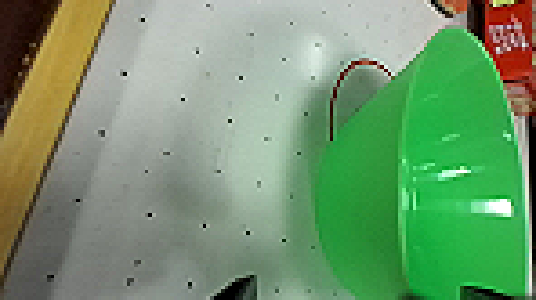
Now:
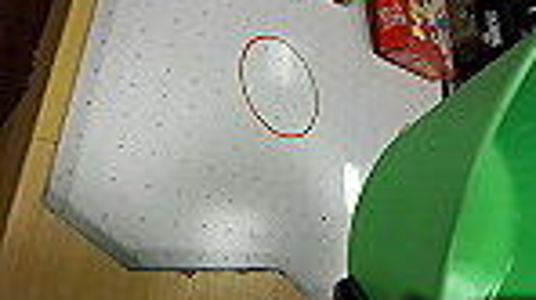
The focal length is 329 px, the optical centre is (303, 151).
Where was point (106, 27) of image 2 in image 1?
[132, 46]
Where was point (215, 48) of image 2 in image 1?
[300, 82]
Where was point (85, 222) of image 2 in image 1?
out of view
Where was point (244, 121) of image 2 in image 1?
hidden
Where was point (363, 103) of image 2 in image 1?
hidden
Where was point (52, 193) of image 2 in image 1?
out of view
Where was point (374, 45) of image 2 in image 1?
hidden
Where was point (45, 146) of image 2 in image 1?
out of view
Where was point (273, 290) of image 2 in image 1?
out of view
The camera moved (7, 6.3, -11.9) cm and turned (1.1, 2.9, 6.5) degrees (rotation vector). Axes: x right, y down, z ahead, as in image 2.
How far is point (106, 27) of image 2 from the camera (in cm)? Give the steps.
Same point in image 1: (132, 46)
Lens distortion: small
Corrected for the turn = (132, 46) rotated by (-1.1, -2.9, -6.5) degrees = (100, 71)
Shift in y = 71 − 27 = 44 px
Pixels from centre = 71 − 151 = -80 px
Depth = (focal length × move down − pixels from centre × move ahead) ÷ shift = (329 × 6.3 − (-80) × (-11.9)) ÷ 44 = (2072.7 − 952) ÷ 44 = 1120.7 ÷ 44 = 25.5 cm
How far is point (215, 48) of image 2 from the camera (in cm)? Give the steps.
Same point in image 1: (300, 82)
Lens distortion: small
Corrected for the turn = (300, 82) rotated by (-1.1, -2.9, -6.5) degrees = (276, 90)
Shift in x = 276 − 215 = 61 px
Pixels from centre = 276 − 303 = -27 px
Depth = (focal length × move right − pixels from centre × move ahead) ÷ shift = (329 × 7 − (-27) × (-11.9)) ÷ 61 = (2303 − 321.3) ÷ 61 = 1981.7 ÷ 61 = 32.5 cm
